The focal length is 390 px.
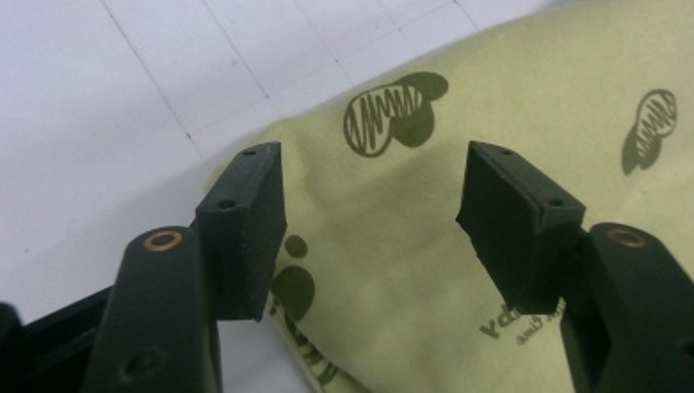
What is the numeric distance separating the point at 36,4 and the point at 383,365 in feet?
0.545

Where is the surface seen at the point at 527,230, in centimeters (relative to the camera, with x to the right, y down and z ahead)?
(3.6, 0.7, 7.7)

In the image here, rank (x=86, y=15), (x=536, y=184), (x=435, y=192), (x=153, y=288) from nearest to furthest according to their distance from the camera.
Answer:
1. (x=153, y=288)
2. (x=536, y=184)
3. (x=435, y=192)
4. (x=86, y=15)

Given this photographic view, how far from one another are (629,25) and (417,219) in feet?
0.375

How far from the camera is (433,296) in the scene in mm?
124

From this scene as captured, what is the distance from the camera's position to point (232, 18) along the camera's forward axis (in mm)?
143

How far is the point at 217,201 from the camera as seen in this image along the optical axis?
0.252 ft

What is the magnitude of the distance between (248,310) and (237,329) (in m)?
0.049

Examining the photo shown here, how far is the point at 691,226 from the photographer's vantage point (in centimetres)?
15.0

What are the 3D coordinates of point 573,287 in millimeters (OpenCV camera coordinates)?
(44, 18, 73)

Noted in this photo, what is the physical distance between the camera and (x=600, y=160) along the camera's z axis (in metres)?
0.133

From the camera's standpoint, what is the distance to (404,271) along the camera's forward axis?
123 millimetres

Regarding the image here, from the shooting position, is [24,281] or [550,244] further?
[24,281]

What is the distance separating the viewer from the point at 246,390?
4.64 inches

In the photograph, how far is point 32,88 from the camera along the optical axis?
127mm

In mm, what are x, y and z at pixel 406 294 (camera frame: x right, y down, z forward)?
(19, 31, 123)

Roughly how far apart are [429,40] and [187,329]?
0.141m

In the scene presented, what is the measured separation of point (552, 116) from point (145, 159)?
13.6 cm

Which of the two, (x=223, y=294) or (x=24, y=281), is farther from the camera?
(x=24, y=281)

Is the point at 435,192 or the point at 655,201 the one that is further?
the point at 655,201

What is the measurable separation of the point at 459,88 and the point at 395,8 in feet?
0.187

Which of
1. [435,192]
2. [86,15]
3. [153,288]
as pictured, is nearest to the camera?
[153,288]

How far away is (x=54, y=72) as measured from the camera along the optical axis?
0.423 feet
